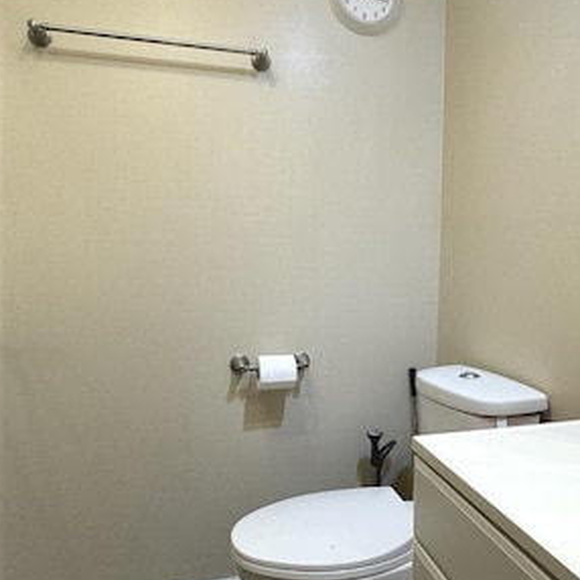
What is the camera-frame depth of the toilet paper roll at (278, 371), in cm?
162.3
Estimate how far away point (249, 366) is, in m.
1.661
